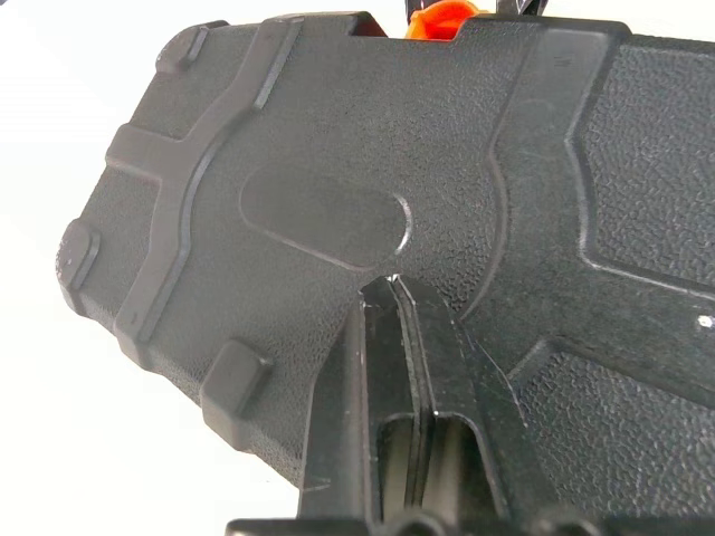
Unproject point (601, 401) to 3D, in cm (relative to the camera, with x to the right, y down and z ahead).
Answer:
(4.6, 2.4, 8.2)

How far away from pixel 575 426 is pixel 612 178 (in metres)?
0.05

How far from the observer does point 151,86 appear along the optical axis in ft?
0.59

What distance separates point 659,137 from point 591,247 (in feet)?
0.09

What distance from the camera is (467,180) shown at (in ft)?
0.34

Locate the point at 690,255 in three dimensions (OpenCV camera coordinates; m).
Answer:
(0.063, -0.003, 0.083)

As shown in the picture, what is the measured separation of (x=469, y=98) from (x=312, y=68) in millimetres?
54

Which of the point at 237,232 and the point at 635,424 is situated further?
the point at 237,232

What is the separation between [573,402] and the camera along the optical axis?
0.08 meters

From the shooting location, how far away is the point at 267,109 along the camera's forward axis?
141 millimetres

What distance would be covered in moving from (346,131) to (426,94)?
23 mm

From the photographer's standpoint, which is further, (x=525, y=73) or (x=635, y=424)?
(x=525, y=73)

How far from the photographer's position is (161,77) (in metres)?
0.18

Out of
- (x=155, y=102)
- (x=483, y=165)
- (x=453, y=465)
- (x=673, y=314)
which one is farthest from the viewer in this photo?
(x=155, y=102)

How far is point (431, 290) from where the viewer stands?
0.09 m

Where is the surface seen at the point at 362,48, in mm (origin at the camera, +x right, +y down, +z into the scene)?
(2, -65, 128)

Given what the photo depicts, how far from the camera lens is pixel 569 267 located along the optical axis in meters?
0.09

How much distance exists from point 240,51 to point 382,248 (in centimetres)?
9.9

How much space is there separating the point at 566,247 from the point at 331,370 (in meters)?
0.06

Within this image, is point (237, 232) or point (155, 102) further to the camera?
point (155, 102)

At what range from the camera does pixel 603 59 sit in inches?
3.83

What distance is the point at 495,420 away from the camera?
0.06 m

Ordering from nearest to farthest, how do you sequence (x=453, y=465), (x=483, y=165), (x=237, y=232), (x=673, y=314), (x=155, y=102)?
(x=453, y=465) < (x=673, y=314) < (x=483, y=165) < (x=237, y=232) < (x=155, y=102)
